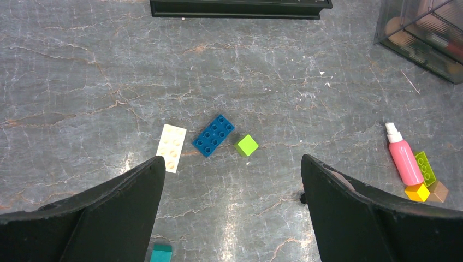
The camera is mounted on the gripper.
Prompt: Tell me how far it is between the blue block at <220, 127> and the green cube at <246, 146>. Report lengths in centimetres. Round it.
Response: approximately 5 cm

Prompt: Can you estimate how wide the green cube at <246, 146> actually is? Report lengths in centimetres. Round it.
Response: approximately 3 cm

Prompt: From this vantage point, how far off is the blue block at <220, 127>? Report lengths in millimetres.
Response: approximately 361 mm

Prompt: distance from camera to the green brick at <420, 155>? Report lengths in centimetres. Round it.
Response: approximately 46 cm

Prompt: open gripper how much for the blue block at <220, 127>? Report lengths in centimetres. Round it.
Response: approximately 3 cm

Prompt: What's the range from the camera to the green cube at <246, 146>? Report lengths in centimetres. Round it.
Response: approximately 35 cm

